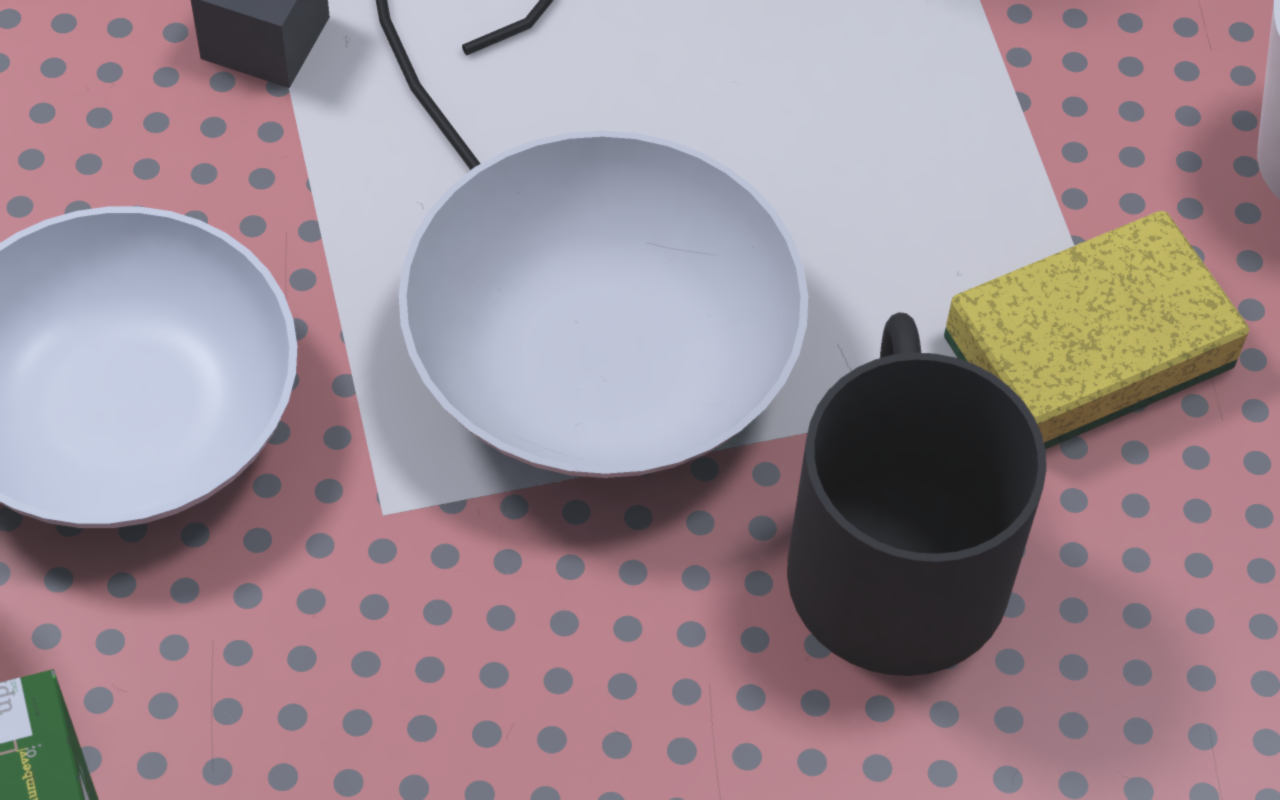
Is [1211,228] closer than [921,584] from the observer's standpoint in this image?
No

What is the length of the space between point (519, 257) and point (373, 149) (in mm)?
87

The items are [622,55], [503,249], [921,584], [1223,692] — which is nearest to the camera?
[921,584]

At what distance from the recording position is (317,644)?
104.2 centimetres

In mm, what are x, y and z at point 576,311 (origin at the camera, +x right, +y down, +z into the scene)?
(-25, -35, 1116)

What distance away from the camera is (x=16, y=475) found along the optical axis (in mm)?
1063

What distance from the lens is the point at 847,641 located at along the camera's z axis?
103.2 cm

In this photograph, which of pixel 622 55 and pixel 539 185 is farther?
pixel 622 55

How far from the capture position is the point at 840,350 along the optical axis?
111.5cm

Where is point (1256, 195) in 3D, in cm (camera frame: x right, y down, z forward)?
(25.4, -8.4, 116.0)

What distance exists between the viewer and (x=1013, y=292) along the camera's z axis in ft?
3.60

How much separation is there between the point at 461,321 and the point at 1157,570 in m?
0.28

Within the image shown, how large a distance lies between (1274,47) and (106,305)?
18.44 inches

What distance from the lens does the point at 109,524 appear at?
3.370 feet

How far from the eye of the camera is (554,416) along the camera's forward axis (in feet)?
3.58

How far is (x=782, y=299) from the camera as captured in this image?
108.8 cm

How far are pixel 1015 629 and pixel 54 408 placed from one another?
377 mm
